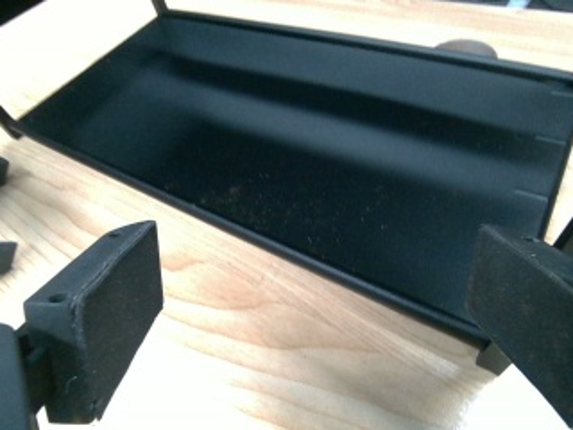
Operator: What distance separates the low shelf located at (330, 169) from the spot at pixel (42, 361) (mm)?
Robot: About 171 mm.
Operator: Estimate how far the spot at pixel (135, 176) lies from the spot at pixel (183, 94) in the physical scene. Use mm.
Robot: About 79 mm.
Operator: Estimate the camera's range to the low shelf located at (330, 169). Use mm.
Robot: About 213 mm.
Operator: How much distance separates the camera from the spot at pixel (298, 108) (mm)?
Robot: About 248 mm.
Operator: Depth of the spot at pixel (493, 197) from the viewer (mm)?
Robot: About 186 mm.
